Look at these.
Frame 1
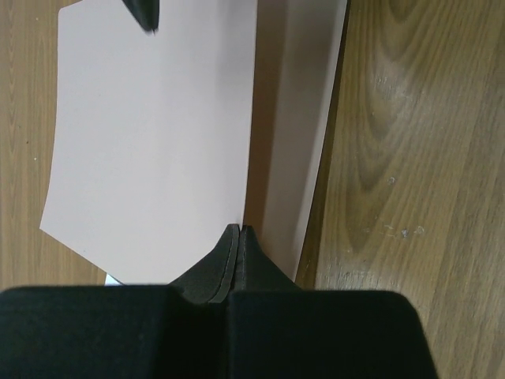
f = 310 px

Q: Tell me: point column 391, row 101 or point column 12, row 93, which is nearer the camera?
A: point column 391, row 101
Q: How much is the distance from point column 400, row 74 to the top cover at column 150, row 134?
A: 0.184m
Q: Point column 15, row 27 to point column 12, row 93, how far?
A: 0.076m
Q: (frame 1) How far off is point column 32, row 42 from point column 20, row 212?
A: 0.214m
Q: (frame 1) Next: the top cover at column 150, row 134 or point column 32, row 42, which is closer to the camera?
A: the top cover at column 150, row 134
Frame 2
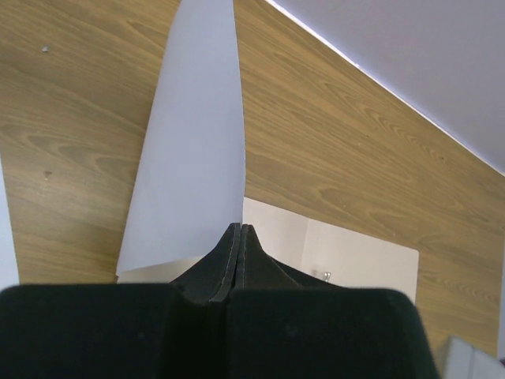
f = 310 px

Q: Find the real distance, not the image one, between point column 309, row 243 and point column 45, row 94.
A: 0.365m
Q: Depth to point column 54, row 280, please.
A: 0.300m
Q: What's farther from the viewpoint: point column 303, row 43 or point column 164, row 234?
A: point column 303, row 43
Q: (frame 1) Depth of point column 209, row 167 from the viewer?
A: 0.212m
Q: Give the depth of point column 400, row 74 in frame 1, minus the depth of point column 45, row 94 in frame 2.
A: -0.151m
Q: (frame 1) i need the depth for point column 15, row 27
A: 0.370m
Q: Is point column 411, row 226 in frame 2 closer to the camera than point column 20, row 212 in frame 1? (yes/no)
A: no
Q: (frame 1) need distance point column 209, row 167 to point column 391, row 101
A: 0.118m
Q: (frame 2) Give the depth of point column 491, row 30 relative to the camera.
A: 0.415m
